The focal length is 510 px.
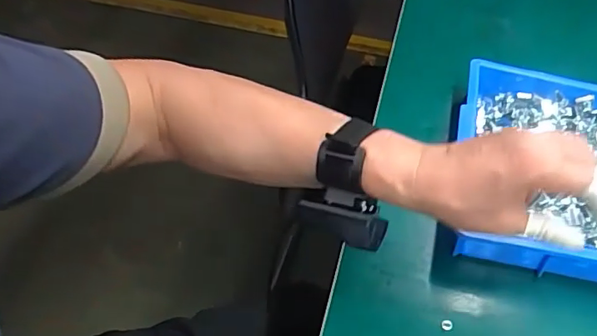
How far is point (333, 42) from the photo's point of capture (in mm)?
2221

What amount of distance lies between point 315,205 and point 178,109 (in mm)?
124

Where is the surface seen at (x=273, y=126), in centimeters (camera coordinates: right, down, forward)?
(-1.6, -3.0, 39.3)

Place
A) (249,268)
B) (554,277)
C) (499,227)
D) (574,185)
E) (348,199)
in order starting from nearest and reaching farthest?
(574,185) → (499,227) → (348,199) → (554,277) → (249,268)

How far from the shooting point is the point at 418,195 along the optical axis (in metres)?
0.35

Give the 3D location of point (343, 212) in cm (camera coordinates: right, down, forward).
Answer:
(3.6, 3.4, 38.8)

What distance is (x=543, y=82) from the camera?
598mm

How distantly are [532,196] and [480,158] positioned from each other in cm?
4.3

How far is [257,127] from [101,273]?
1168mm

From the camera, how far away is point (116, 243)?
1423mm

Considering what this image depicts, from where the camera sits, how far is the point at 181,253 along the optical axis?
138.0 cm

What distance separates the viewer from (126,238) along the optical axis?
1.42 meters

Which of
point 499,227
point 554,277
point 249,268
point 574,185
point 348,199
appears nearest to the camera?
point 574,185

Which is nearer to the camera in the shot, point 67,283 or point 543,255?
point 543,255

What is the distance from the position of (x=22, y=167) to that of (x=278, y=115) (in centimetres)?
16.1

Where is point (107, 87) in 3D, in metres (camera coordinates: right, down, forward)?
(-0.118, -0.049, 0.364)

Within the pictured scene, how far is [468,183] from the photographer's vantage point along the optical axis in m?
0.33

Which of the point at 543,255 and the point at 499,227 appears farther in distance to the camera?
the point at 543,255

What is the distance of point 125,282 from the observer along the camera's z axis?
140.3cm

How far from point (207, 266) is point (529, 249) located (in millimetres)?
1049

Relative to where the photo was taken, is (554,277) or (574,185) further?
(554,277)

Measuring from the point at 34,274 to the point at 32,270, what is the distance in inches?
0.52

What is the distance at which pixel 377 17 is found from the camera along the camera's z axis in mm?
2067
